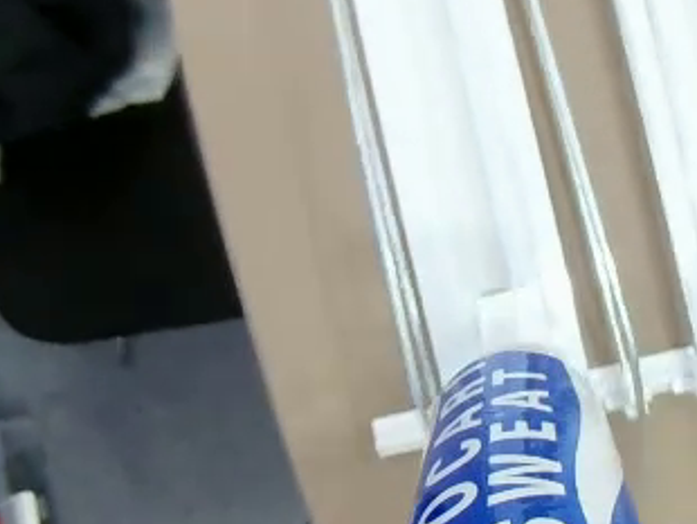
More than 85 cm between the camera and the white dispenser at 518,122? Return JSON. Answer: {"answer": false}
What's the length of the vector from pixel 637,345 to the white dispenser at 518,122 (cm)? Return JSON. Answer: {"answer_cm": 11.3}
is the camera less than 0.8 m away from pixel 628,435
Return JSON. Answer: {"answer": true}
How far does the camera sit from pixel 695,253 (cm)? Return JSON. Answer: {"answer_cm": 33.3}
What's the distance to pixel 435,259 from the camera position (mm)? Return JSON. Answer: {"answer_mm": 357}
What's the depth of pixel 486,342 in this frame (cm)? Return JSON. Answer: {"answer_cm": 34.7}
